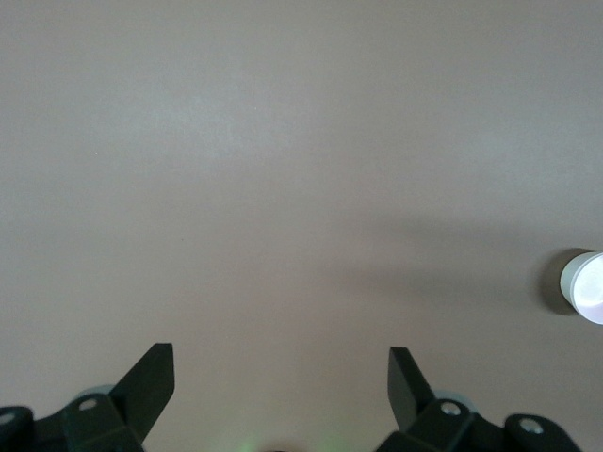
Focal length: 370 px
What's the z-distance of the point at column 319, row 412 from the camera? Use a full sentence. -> In camera coordinates, the point at column 319, row 412 has a depth of 0.680 m.
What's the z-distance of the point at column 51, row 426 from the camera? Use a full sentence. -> In camera coordinates, the point at column 51, row 426 has a depth of 0.103 m.
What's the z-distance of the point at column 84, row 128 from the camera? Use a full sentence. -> In camera coordinates, the point at column 84, row 128 has a depth of 0.616 m.
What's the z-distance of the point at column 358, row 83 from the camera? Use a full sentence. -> In camera coordinates, the point at column 358, row 83 has a depth of 0.584 m.
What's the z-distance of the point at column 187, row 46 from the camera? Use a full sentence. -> In camera coordinates, the point at column 187, row 46 has a depth of 0.587 m.
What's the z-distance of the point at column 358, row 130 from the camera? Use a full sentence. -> In camera coordinates, the point at column 358, row 130 has a depth of 0.595 m.
